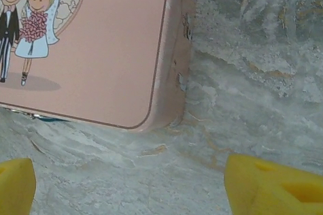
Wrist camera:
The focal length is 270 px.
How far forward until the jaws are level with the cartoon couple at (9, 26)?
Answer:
Approx. 0.152 metres.
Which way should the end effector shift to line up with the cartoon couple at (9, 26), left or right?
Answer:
Left.
